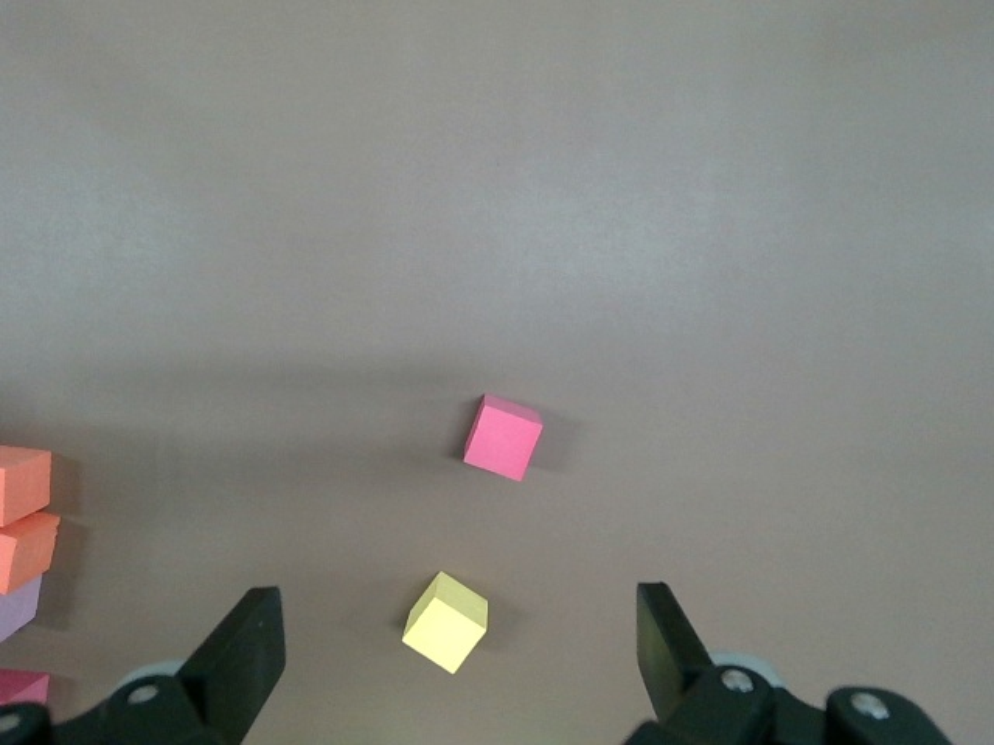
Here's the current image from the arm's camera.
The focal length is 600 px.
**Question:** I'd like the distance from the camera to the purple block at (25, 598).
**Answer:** It's 25.0 inches away.

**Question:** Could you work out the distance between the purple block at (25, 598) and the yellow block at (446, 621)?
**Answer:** I'd say 17.9 inches.

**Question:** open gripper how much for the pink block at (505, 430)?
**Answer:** I'd estimate 2.4 inches.

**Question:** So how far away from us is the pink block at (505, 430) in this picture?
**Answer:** Close to 22.4 inches.

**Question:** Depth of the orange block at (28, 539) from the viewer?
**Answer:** Maybe 23.7 inches.

